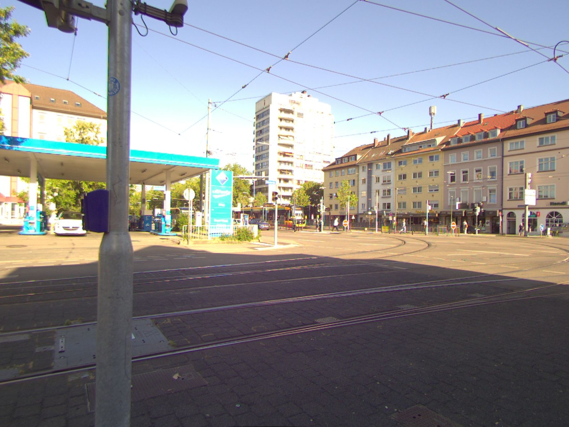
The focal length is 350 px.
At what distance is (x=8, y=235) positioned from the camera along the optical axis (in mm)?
17258

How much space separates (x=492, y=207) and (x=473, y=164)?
25.9 ft

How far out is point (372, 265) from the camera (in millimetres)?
10085

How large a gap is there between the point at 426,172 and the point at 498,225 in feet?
52.2

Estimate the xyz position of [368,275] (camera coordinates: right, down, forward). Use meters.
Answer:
(1.95, 1.40, 8.25)

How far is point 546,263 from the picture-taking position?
11638 mm

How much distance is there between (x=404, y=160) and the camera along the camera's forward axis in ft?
235

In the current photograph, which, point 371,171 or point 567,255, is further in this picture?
point 371,171

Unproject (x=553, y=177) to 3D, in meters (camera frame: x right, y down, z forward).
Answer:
(37.46, -4.77, 50.75)

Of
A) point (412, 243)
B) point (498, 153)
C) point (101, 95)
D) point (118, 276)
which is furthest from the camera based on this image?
point (498, 153)

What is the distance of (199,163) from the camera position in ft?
76.7

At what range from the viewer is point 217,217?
64.5ft

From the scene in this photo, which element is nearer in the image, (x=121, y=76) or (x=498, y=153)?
(x=121, y=76)

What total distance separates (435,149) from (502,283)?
63.8 m

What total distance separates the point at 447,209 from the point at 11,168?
202 feet

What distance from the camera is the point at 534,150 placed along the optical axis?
173 ft

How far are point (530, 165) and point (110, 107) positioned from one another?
2503 inches

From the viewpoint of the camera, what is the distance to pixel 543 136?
52101 millimetres

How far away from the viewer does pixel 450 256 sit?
43.3ft

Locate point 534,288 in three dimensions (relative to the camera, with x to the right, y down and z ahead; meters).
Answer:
(5.11, 1.47, 7.41)

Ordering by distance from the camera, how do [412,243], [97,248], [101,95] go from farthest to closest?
[412,243] > [97,248] > [101,95]

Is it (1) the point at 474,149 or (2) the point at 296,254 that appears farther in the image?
(1) the point at 474,149

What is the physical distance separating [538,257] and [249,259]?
10.6 metres
